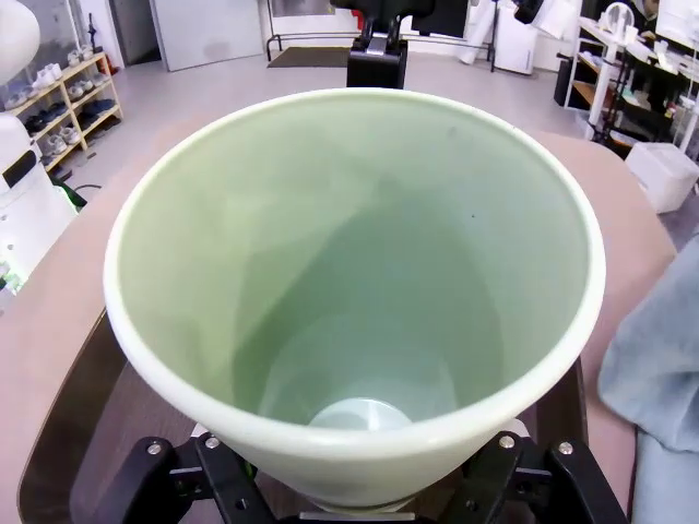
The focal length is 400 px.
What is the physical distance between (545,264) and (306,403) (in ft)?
0.38

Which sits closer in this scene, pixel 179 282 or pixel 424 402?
pixel 179 282

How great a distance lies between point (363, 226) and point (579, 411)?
151 mm

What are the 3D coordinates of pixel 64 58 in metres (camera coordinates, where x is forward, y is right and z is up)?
(2.144, -2.234, 1.641)

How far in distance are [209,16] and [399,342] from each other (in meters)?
4.08

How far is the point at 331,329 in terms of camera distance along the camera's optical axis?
0.16m

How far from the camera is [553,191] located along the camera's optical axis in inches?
3.38

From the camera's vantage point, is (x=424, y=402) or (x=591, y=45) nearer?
(x=424, y=402)

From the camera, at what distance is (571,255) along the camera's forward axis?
7.7cm

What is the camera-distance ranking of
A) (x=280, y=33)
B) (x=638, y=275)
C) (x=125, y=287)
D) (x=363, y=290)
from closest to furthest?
1. (x=125, y=287)
2. (x=363, y=290)
3. (x=638, y=275)
4. (x=280, y=33)

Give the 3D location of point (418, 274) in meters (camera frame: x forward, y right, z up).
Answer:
(0.137, 0.022, -0.001)

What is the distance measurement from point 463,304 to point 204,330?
3.23 inches

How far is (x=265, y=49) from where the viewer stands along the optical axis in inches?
133.83

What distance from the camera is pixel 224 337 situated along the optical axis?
11.9 cm

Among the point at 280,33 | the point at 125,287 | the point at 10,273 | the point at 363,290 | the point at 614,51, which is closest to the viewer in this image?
the point at 125,287

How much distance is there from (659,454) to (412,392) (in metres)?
0.16

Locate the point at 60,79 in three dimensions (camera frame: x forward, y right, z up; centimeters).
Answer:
(196.9, -203.8, 133.1)

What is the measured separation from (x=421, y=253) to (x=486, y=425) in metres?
0.09

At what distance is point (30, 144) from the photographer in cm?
37.5

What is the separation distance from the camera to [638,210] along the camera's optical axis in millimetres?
318

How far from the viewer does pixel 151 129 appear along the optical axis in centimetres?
246.7

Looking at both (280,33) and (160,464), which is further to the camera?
(280,33)

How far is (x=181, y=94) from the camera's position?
2.90 metres
